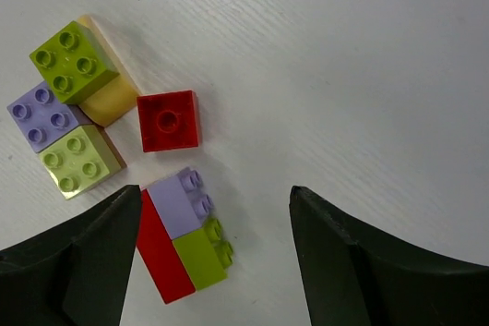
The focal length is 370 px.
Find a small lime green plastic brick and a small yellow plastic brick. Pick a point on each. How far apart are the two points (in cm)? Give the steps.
Small lime green plastic brick: at (74, 65), depth ≈ 18.8 cm
Small yellow plastic brick: at (113, 100), depth ≈ 21.0 cm
Offset in the image plane ≈ 2.1 cm
Depth offset = 21.0 − 18.8 = 2.2 cm
Total distance = √(offset in the image plane² + depth offset²) = √(2.1² + 2.2²) = 3.0 cm
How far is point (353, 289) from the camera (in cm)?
7.8
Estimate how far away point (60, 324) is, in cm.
7.8
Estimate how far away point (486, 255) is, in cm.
21.2
